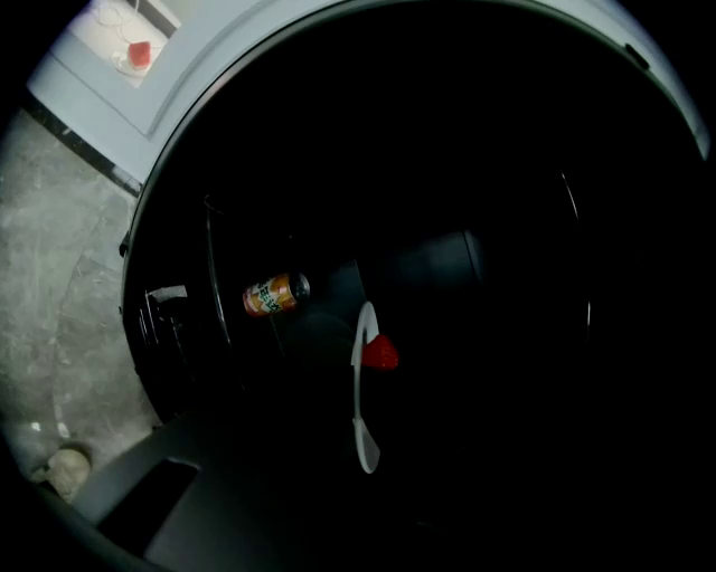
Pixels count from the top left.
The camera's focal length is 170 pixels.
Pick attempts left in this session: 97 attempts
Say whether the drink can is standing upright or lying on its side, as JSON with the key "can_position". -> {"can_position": "lying on its side"}
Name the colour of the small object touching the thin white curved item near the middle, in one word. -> Red
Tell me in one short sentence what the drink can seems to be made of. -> The drink can seems to be made of metal.
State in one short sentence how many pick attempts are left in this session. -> There are 97 attempts left in this session.
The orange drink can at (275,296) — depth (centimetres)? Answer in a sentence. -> The camera's distance to the orange drink can at (275,296) comes out to 24.8 centimetres.
